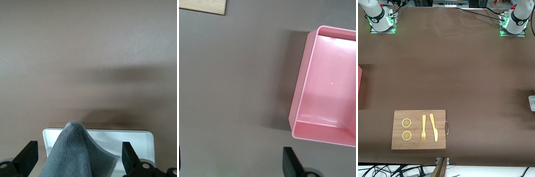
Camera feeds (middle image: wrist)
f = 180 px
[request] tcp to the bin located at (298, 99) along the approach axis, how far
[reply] 13.2 inches.
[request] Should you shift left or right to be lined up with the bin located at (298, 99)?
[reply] Right.
